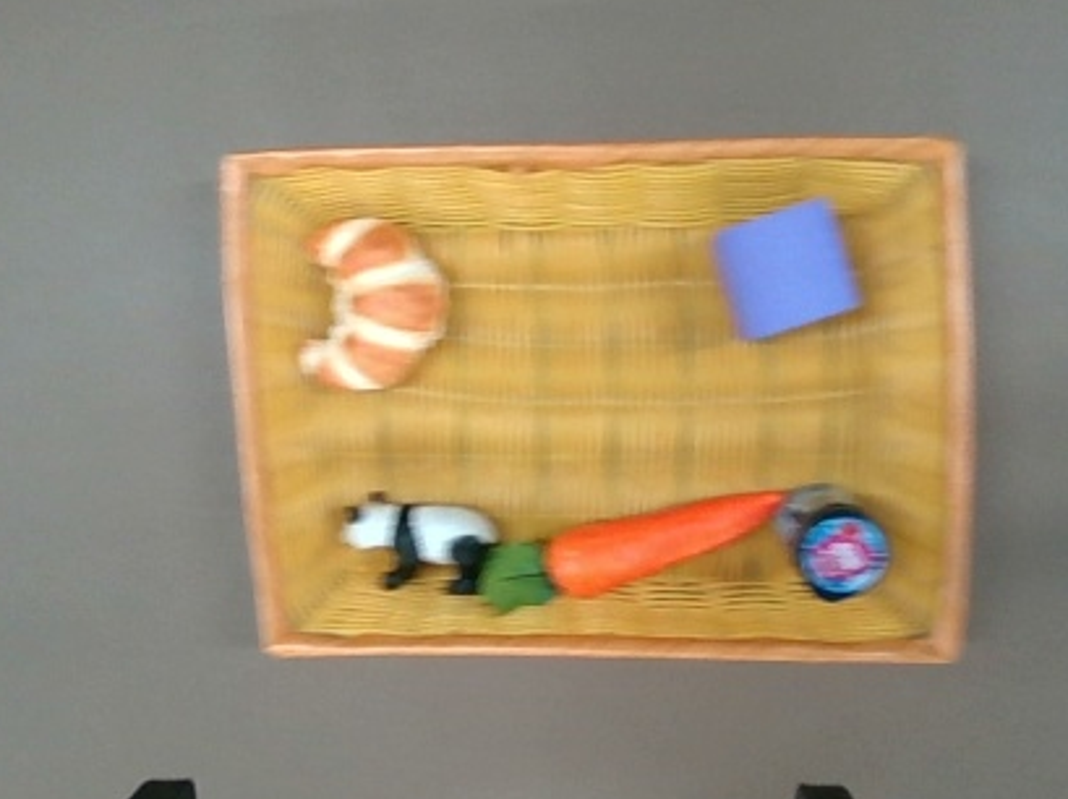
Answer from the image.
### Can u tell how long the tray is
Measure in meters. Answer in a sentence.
A ruler laid along the tray would read about 0.400 metres.

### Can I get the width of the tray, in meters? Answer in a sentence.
Side to side, the width of the tray is about 0.279 metres.

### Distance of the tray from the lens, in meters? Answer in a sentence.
The tray has a depth from the camera of 0.613 metres.

